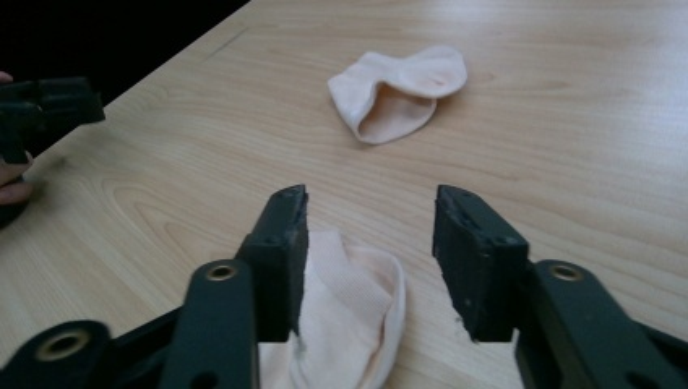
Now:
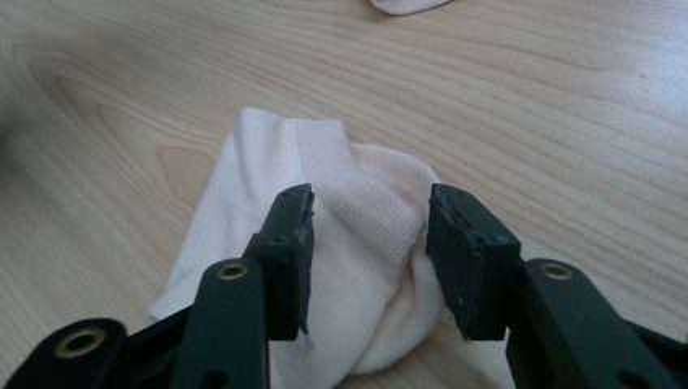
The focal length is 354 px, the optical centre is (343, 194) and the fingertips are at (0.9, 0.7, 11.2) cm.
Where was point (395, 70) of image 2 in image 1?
[376, 187]
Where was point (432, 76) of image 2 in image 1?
[402, 190]
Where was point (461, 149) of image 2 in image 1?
[422, 244]
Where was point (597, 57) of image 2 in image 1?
[516, 170]
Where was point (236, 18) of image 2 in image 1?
[262, 151]
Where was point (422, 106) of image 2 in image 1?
[396, 213]
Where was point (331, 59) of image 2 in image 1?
[331, 180]
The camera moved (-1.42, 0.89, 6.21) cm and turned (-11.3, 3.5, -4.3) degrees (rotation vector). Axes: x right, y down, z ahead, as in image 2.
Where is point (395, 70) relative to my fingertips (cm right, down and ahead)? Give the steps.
In image 1: (376, 187)
Lens distortion: small
With the camera's turn undone = (376, 187) rotated by (11.3, -3.5, 4.3) degrees = (358, 118)
Shift in y = 118 - 70 = 48 px
Pixels from centre = 118 - 194 = -76 px
Depth = (focal length * move down - pixels from centre * move ahead) / shift = (354 * 0.89 - (-76) * 6.21) / 48 = (315.06 - (-471.96)) / 48 = 787.02 / 48 = 16.4 cm
Right of the camera = (x - centre x) * depth / focal length = (395 - 343) * 16.4 / 354 = 2.4 cm
Down from the camera = (y - centre y) * depth / focal length = (70 - 194) * 16.4 / 354 = -5.7 cm
From the fingertips = (right, down, depth) - fingertips = (2.4, -5.7, 16.4) - (0.9, 0.7, 11.2) = (1.5, -6.4, 5.2) cm
Between the fingers? no
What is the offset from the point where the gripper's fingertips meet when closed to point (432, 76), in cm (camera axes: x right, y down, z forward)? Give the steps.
In image 1: (402, 190)
Lens distortion: small
With the camera's turn undone = (402, 190) rotated by (11.3, -3.5, 4.3) degrees = (384, 123)
Shift in x = 384 - 432 = -48 px
Pixels from centre = 384 - 343 = 41 px
Depth = (focal length * move right - pixels from centre * move ahead) / shift = (354 * (-1.42) - 41 * 6.21) / (-48) = (-502.68 - 254.61) / (-48) = -757.29 / (-48) = 15.8 cm
Right of the camera = (x - centre x) * depth / focal length = (432 - 343) * 15.8 / 354 = 4.0 cm
Down from the camera = (y - centre y) * depth / focal length = (76 - 194) * 15.8 / 354 = -5.3 cm
From the fingertips = (right, down, depth) - fingertips = (4.0, -5.3, 15.8) - (0.9, 0.7, 11.2) = (3.1, -6.0, 4.6) cm
Between the fingers? no
